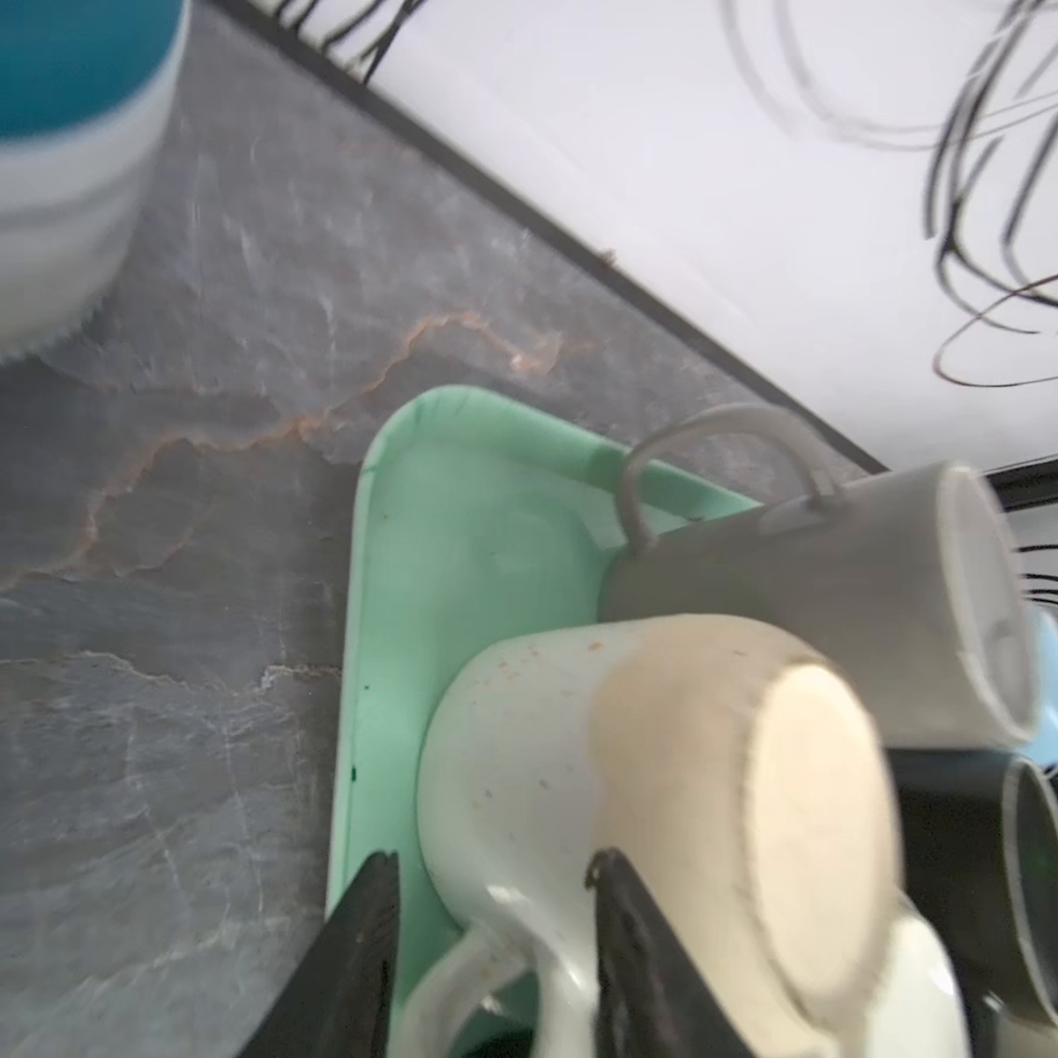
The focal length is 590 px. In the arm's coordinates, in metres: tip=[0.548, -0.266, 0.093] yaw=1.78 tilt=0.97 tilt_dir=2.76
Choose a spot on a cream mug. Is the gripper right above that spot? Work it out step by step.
Cream mug: pixel (665, 778)
Spot straight below the gripper: (328, 831)
Error right in the image ≈ 0.033 m
Error up in the image ≈ 0.012 m
Image right, in the arm's axes = (cos(yaw), sin(yaw)) = (cos(1.78), sin(1.78)) = (-0.208, 0.978)
Image up, in the arm's axes = (-sin(yaw), cos(yaw)) = (-0.978, -0.208)
Move = error right × image right + error up × image up = 0.033 × (-0.208, 0.978) + 0.012 × (-0.978, -0.208) = (-0.019, 0.030) m
Target = tip + move = (0.548, -0.266) + (-0.019, 0.030) = (0.529, -0.236) m
Distance to move = √((-0.019)² + 0.030²) = 0.036 m
Lined up (within 0.02 m)? 0.036 ≥ 0.02, so no
